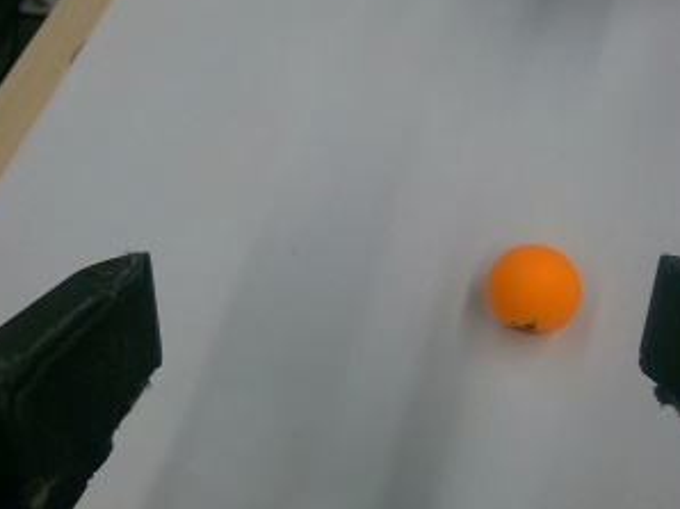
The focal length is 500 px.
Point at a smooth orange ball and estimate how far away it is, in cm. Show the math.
Pixel: (532, 277)
Edge pixels: (487, 288), (580, 288)
Size in the image = 580 − 487 = 93 px
Real size ≈ 3.8 cm
Depth = focal length × real size ÷ size in the image = 500 × 3.8 ÷ 93 = 20.4 cm
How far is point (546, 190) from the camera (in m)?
0.261
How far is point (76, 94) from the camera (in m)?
0.382
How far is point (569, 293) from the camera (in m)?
0.206
